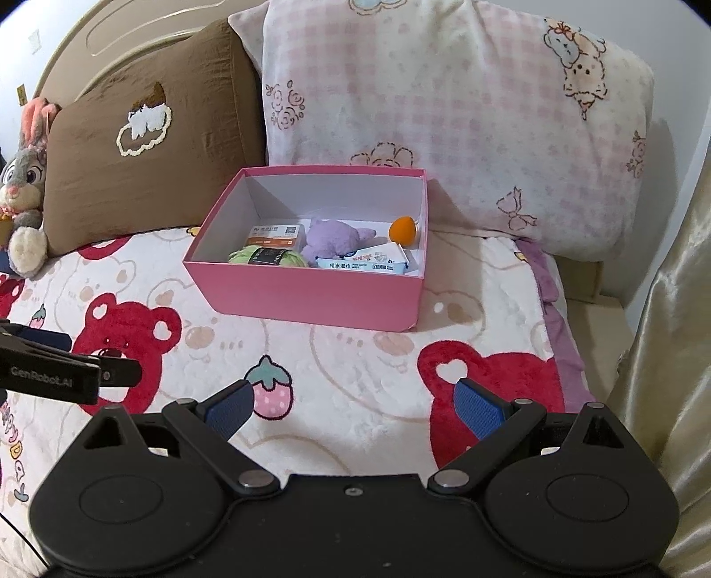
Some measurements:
camera-nearest of the pink box located at (311, 294) and the brown pillow located at (147, 134): pink box
depth margin the orange-white packet located at (276, 236) over the pink checked pillow located at (445, 111) (centimeters): 9.8
the purple plush toy located at (331, 240) distance from viewpoint (centimeters): 46.1
measured depth of the orange ball located at (403, 230) (centimeters): 46.5
pixel (608, 461) range from camera (centimeters): 5.1
